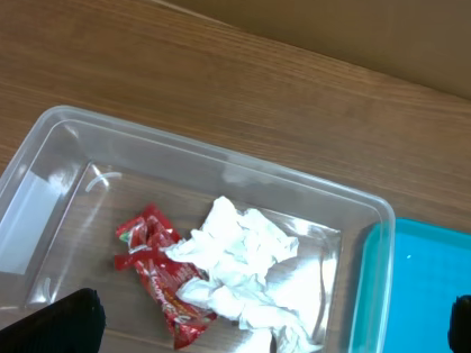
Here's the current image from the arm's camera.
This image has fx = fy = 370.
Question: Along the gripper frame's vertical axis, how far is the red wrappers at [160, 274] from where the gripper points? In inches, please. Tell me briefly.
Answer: You'd move 6.1 inches down.

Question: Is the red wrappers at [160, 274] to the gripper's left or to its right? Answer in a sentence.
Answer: With respect to the fingers, the red wrappers at [160, 274] is located on the left.

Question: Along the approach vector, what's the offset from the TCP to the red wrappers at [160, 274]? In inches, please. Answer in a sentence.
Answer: To be level with the red wrappers at [160, 274], the gripper must still advance 7.6 inches.

